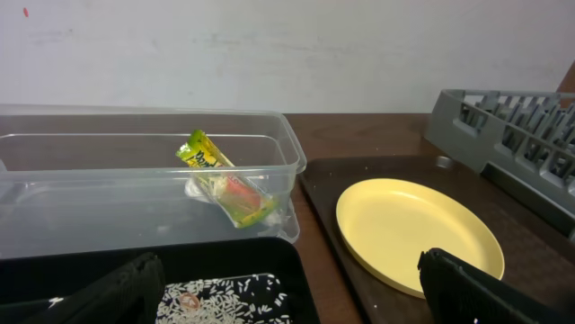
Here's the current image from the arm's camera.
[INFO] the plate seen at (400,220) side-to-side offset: Right by 14.0 cm.
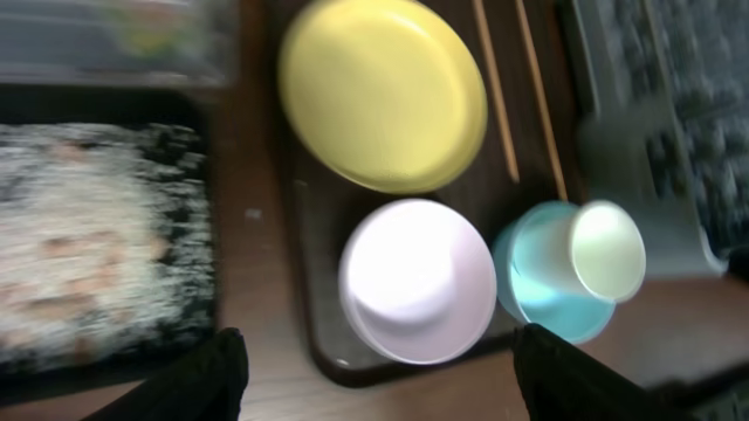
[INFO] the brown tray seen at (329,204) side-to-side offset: Left by 4.0 cm.
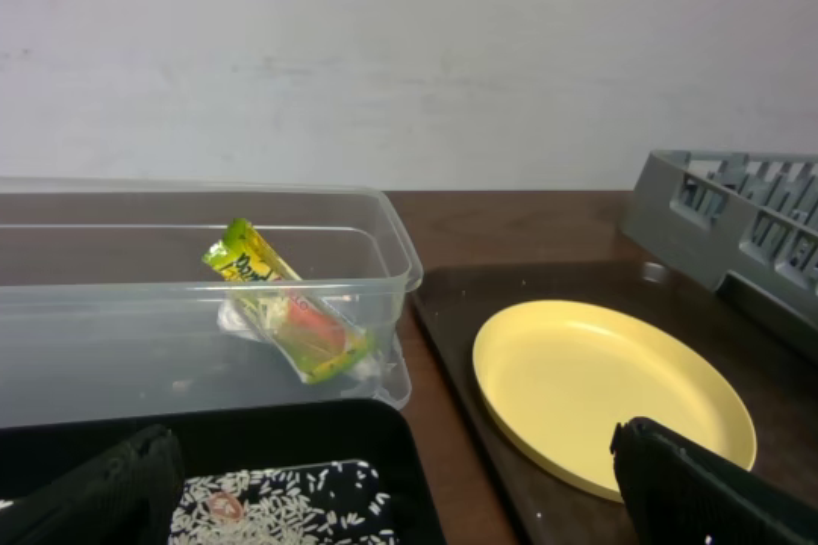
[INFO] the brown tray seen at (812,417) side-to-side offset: Right by 30.6 cm.
